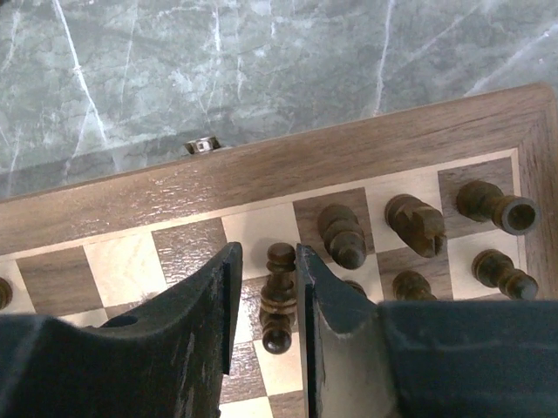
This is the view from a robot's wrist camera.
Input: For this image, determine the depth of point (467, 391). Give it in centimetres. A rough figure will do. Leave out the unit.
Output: 3
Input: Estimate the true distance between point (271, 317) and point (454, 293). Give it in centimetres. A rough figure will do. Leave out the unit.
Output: 8
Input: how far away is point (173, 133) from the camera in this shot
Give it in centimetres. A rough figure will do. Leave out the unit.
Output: 18
